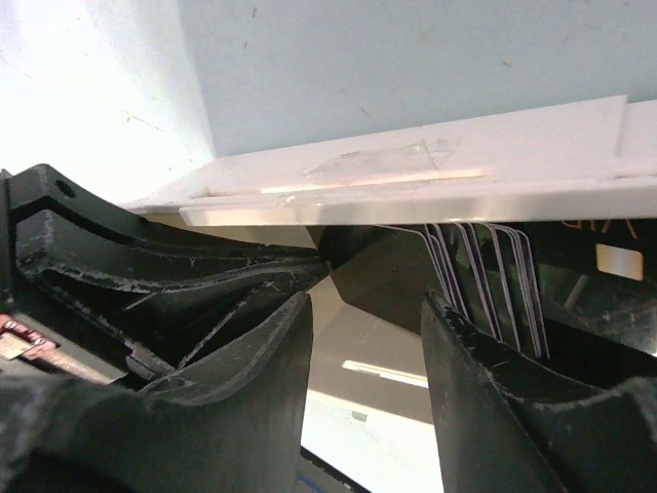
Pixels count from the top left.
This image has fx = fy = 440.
Camera-to-spot at pixel (329, 424) range in centimetres? Around 36.5 cm
Along the camera's depth axis, how much farther is the spot at pixel (80, 316) than the spot at pixel (413, 211) in centimetres? Around 4.2 cm
Please verify whether the lens is less than 40 cm from the spot at pixel (128, 22). Answer yes or no. Yes
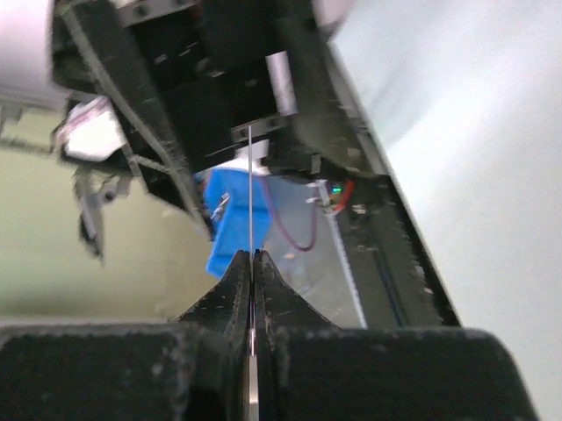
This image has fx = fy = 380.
Camera-to-spot at pixel (448, 25) range in centimetres? Around 46.1 cm
Along the camera's depth axis, how much farther is the spot at pixel (4, 306) than the spot at pixel (415, 145) in centimetres? Around 123.7 cm
Please verify whether the lens is less than 100 cm from the spot at pixel (133, 316). Answer yes or no. No
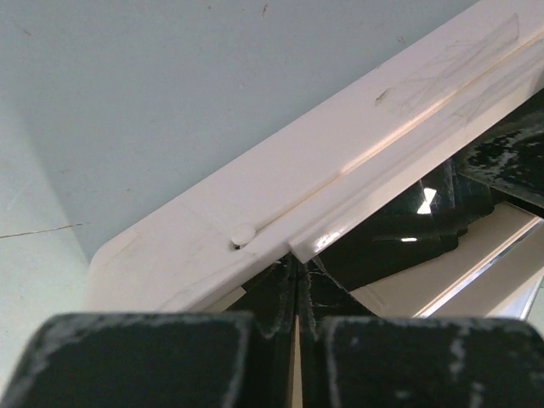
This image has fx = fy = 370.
Camera-to-spot at pixel (74, 291) range in centimetres? Around 13.5 cm
Along the camera's depth axis, how much farther is the spot at pixel (255, 103) than the spot at pixel (223, 278) in centimetres? Around 3.7 cm
Please verify whether the lens is less than 8.7 cm from the spot at pixel (485, 200). Answer yes or no. No
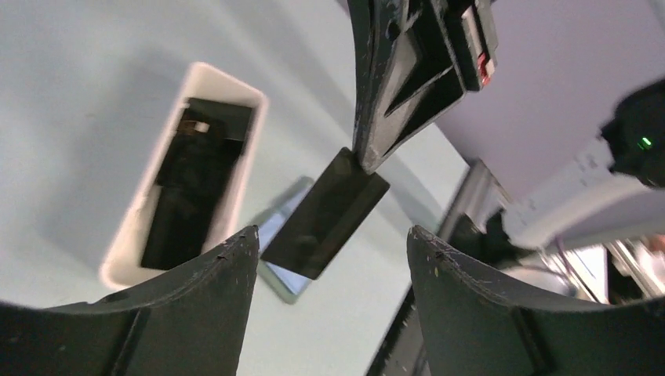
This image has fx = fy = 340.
Camera-to-spot at pixel (172, 22) range in centimetres? Around 48.0 cm
Along the camera's depth axis, how much farther is the spot at pixel (506, 121) than the spot at pixel (178, 84) in centimetres? Around 31.7 cm
Please verify whether the lens is less than 100 cm from the spot at pixel (455, 226). Answer yes or no. Yes
